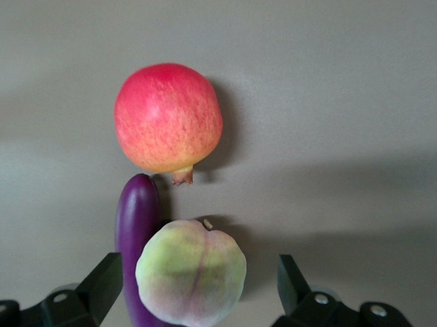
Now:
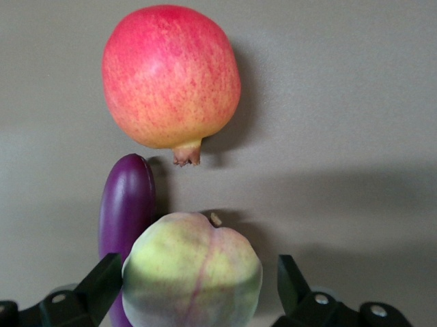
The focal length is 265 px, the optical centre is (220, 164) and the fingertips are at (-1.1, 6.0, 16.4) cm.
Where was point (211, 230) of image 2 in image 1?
[205, 233]
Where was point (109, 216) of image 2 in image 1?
[124, 226]
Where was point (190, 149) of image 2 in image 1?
[184, 173]
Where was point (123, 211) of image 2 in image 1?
[136, 221]
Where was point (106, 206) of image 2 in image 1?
[121, 217]
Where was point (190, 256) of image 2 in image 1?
[191, 253]
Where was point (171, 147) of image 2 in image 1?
[170, 172]
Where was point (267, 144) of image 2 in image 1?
[248, 163]
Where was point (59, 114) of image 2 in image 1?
[75, 139]
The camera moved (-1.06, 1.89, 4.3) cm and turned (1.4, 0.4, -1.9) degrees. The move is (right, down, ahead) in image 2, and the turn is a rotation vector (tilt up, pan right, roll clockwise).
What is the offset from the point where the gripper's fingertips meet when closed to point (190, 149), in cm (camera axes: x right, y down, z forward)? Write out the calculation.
In image 1: (184, 173)
Lens distortion: small
With the camera's turn undone = (184, 173) rotated by (-1.4, -0.4, 1.9) degrees = (182, 178)
Parallax in y = 178 - 149 = 29 px
Pixels from centre = 178 - 164 = 14 px
Depth = (focal length * move down - pixels from centre * move ahead) / parallax = (265 * 1.89 - 14 * 4.3) / 29 = (500.85 - 60.2) / 29 = 440.65 / 29 = 15.2 cm
Right of the camera = (x - centre x) * depth / focal length = (190 - 220) * 15.2 / 265 = -1.7 cm
Down from the camera = (y - centre y) * depth / focal length = (149 - 164) * 15.2 / 265 = -0.9 cm
From the fingertips = (right, down, depth) - fingertips = (-1.7, -0.9, 15.2) - (-1.1, 6.0, 16.4) = (-0.6, -6.9, -1.2) cm
If I closed now, would that point be between the fingertips? no
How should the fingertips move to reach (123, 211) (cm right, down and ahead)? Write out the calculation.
In image 1: (136, 221)
Lens distortion: small
With the camera's turn undone = (136, 221) rotated by (-1.4, -0.4, 1.9) degrees = (132, 225)
Parallax in y = 225 - 211 = 14 px
Pixels from centre = 225 - 164 = 61 px
Depth = (focal length * move down - pixels from centre * move ahead) / parallax = (265 * 1.89 - 61 * 4.3) / 14 = (500.85 - 262.3) / 14 = 238.55 / 14 = 17.0 cm
Right of the camera = (x - centre x) * depth / focal length = (123 - 220) * 17.0 / 265 = -6.2 cm
Down from the camera = (y - centre y) * depth / focal length = (211 - 164) * 17.0 / 265 = 3.0 cm
From the fingertips = (right, down, depth) - fingertips = (-6.2, 3.0, 17.0) - (-1.1, 6.0, 16.4) = (-5.1, -3.0, 0.6) cm
If I closed now, would that point be between the fingertips? no
